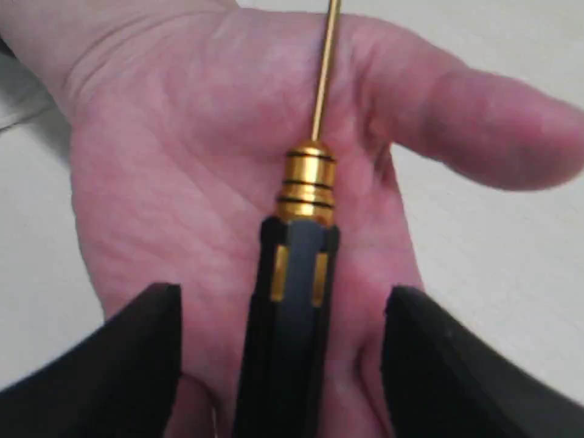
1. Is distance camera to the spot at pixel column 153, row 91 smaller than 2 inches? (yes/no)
No
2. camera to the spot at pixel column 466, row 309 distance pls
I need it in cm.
It's roughly 26 centimetres from the lens.
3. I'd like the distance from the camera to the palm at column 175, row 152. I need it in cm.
13 centimetres from the camera.
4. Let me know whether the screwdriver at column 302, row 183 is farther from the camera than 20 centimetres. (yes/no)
No
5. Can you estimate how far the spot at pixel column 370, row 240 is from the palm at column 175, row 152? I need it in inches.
They're about 2 inches apart.
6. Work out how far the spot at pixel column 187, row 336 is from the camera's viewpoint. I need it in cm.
It's roughly 12 centimetres from the lens.
